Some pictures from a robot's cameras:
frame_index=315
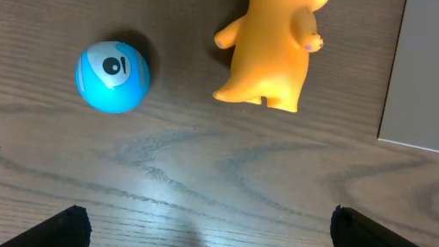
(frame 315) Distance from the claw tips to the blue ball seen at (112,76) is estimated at 5.8 inches.
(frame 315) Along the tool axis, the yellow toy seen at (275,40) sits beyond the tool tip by 5.7 inches.
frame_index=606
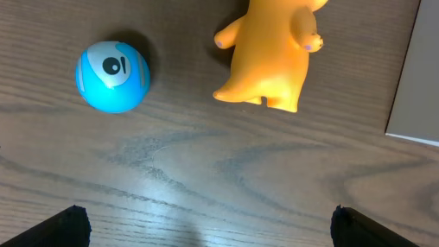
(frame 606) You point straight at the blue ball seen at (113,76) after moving 2.7 inches to the left and 0.5 inches up.
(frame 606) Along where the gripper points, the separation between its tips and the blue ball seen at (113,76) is 5.1 inches.
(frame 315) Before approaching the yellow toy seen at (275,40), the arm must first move 2.0 inches to the right and 1.4 inches up.
